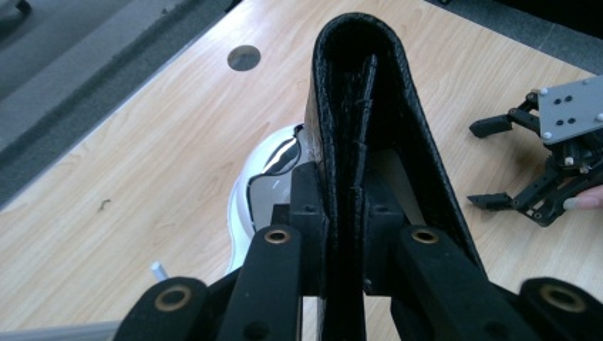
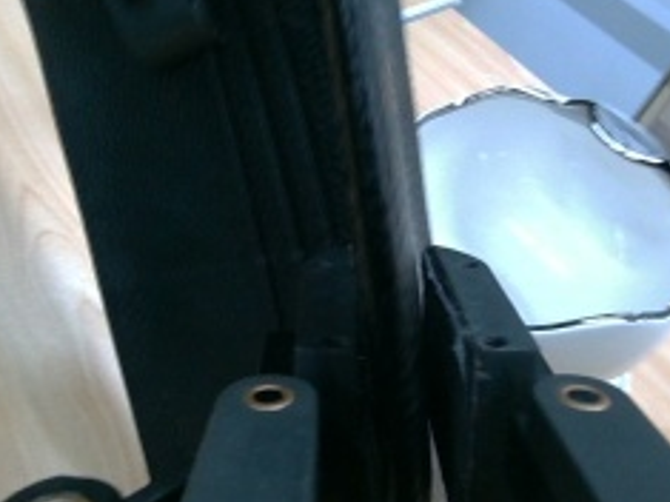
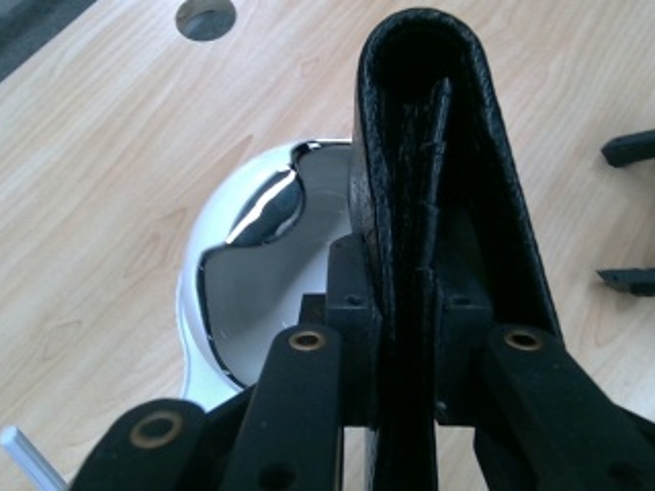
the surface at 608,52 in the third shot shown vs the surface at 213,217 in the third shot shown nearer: The surface at 213,217 in the third shot shown
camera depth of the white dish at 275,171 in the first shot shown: 25.4 centimeters
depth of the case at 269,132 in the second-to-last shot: 11.3 centimeters
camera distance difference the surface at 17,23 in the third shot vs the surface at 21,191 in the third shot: 82.6 centimeters
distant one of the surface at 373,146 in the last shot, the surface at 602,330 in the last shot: The surface at 602,330 in the last shot
